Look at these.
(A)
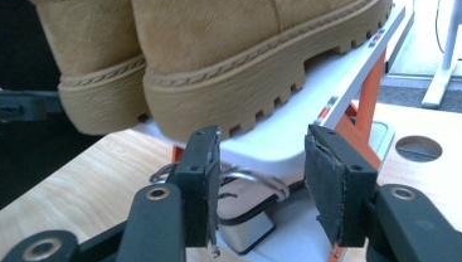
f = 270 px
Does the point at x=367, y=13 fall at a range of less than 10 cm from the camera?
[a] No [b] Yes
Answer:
[a] No
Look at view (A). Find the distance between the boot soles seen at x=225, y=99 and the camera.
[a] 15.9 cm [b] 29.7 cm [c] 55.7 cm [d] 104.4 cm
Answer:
[a] 15.9 cm
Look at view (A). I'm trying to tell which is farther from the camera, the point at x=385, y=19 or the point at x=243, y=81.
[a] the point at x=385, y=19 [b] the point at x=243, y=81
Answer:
[a] the point at x=385, y=19
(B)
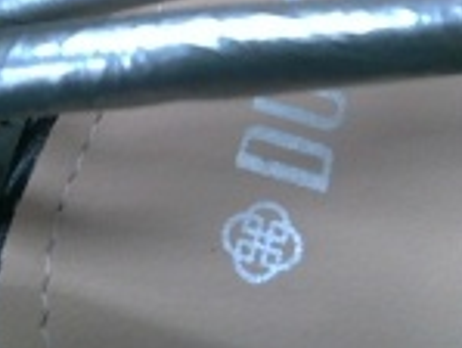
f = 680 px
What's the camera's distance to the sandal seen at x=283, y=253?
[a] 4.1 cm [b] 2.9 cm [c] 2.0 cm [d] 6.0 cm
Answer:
[d] 6.0 cm
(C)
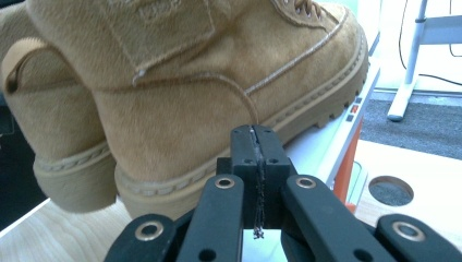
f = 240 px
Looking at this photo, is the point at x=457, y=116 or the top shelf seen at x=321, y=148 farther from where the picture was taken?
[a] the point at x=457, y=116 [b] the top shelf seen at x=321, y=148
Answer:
[a] the point at x=457, y=116
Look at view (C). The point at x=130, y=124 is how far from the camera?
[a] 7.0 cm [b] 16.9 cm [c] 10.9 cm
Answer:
[c] 10.9 cm
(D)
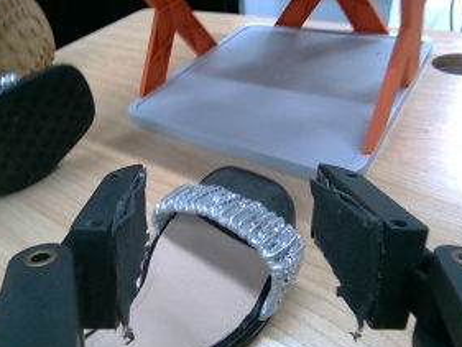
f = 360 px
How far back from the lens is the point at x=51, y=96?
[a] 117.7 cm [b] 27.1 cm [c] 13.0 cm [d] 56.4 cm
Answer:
[b] 27.1 cm
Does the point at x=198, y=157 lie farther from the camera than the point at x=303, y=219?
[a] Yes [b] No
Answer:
[a] Yes
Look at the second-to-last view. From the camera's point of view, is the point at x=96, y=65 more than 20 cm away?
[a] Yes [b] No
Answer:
[b] No
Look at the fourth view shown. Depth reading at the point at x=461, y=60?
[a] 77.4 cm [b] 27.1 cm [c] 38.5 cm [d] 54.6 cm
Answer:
[c] 38.5 cm
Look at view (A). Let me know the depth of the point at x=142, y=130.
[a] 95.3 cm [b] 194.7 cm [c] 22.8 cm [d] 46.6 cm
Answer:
[c] 22.8 cm
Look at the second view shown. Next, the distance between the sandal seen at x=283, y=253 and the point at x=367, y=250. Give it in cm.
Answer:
0.7 cm
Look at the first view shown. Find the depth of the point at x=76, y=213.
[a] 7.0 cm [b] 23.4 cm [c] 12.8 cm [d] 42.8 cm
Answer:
[d] 42.8 cm
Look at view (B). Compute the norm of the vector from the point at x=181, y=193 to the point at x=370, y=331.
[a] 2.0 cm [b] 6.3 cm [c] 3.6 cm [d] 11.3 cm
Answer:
[a] 2.0 cm
